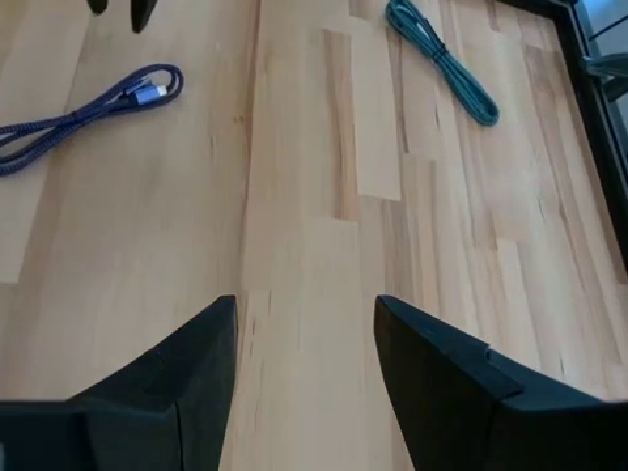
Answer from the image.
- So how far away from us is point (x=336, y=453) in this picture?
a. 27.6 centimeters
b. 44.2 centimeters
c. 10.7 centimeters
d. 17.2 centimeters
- a. 27.6 centimeters
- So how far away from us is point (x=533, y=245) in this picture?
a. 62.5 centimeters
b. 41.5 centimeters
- b. 41.5 centimeters
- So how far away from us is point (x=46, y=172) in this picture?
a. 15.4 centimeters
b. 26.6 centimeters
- b. 26.6 centimeters
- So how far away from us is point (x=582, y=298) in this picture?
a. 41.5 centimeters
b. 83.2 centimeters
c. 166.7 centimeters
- a. 41.5 centimeters
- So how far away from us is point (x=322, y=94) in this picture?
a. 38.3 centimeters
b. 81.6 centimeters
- a. 38.3 centimeters
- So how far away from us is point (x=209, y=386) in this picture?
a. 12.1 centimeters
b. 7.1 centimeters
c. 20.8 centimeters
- b. 7.1 centimeters
